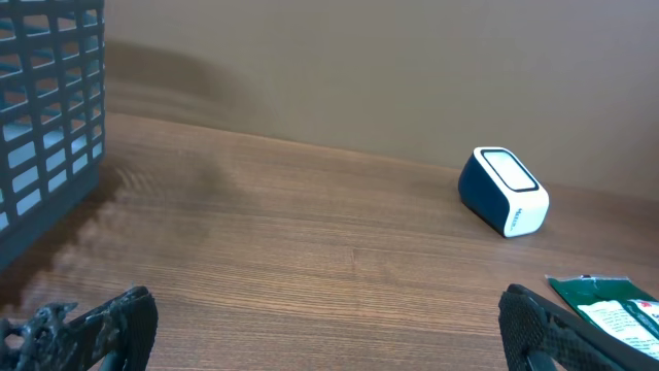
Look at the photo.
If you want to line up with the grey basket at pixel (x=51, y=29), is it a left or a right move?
left

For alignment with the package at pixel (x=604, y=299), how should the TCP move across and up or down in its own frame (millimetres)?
right: 318 mm, down: 214 mm

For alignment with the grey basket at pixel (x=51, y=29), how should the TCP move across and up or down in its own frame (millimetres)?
left: 218 mm, up: 68 mm

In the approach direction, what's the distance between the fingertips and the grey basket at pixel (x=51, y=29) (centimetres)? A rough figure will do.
about 21 cm

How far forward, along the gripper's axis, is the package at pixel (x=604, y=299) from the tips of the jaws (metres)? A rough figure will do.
about 0.22 m

